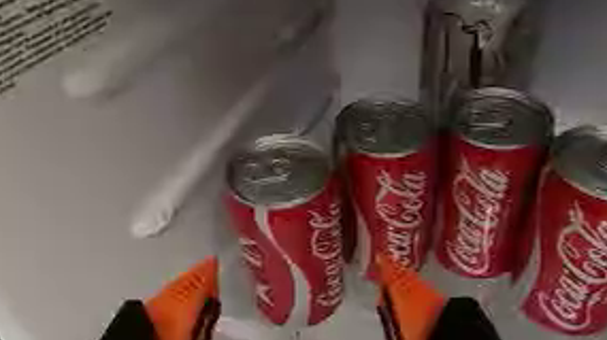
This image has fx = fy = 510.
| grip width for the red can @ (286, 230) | 5.2 cm. |
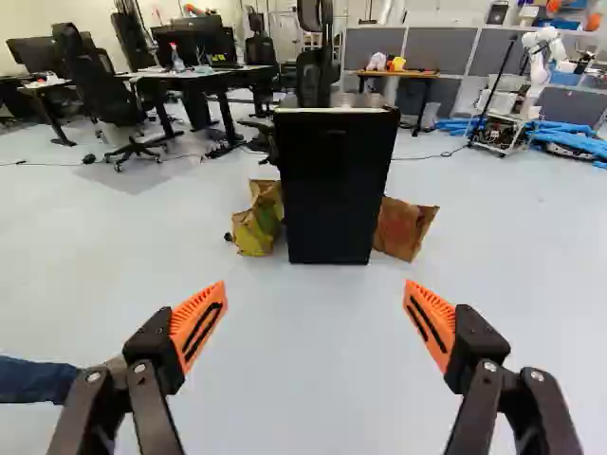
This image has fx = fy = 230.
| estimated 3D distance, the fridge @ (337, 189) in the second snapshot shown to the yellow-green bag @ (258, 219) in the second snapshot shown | 56.2 cm. |
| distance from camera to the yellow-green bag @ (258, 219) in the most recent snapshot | 135.0 cm. |
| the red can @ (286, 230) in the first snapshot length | 10.9 cm. |
